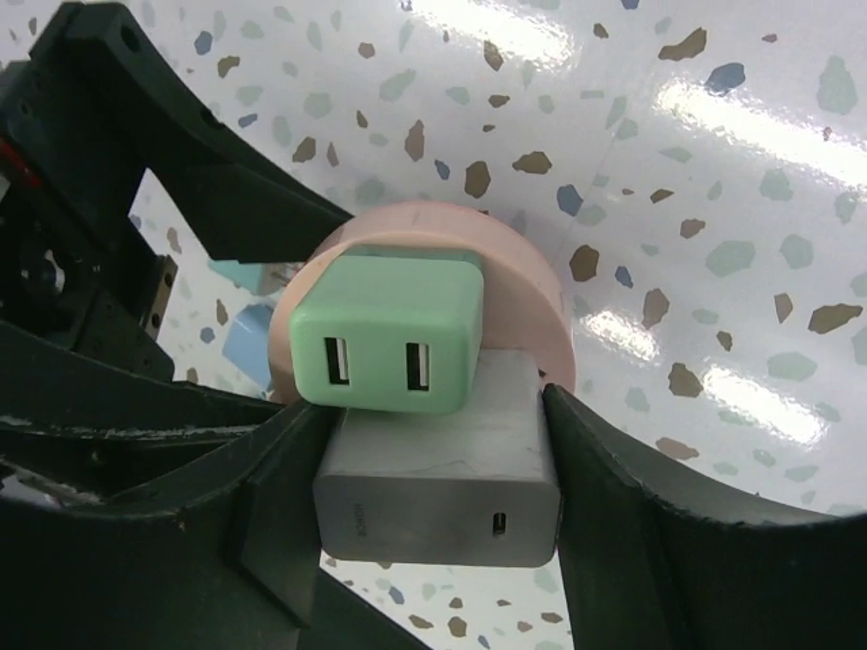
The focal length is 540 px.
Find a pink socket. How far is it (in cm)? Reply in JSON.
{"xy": [524, 317], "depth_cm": 15.6}
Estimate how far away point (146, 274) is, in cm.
20.5
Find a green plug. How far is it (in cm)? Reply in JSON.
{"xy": [386, 328], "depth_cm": 11.2}
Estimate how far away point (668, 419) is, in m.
0.276
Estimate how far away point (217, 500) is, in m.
0.070
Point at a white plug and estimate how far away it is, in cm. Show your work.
Pixel: (455, 488)
Opposite edges: (327, 452), (551, 460)
Apparent span = sqrt((551 - 327)**2 + (460 - 452)**2) = 224 px
Real span ~ 5.0 cm
Distance from the camera = focal length * real span / apparent span = 540 * 5.0 / 224 = 12.1 cm
